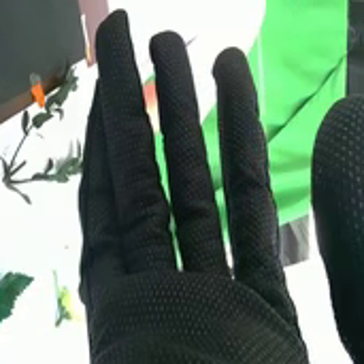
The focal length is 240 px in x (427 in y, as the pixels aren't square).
Comparing the surface at (279, 201) and the thin leafy sprig at (11, 175), the smaller distance from the camera belongs to the thin leafy sprig at (11, 175).
From the mat at (7, 7) to the thin leafy sprig at (11, 175) it is 78mm.
Between the surface at (286, 192) and the surface at (31, 184), the lens is nearest to the surface at (31, 184).
Taking depth into account, the surface at (16, 45) and the surface at (279, 201) are 1358mm apart.
The depth offset of the surface at (31, 77) relative to the surface at (0, 90) is 32mm.
From the viewpoint of this photo, the mat at (7, 7) is 190mm away.
The surface at (9, 62) is at a depth of 188mm.
distance from the surface at (286, 192) to the surface at (9, 62) is roughly 1342mm
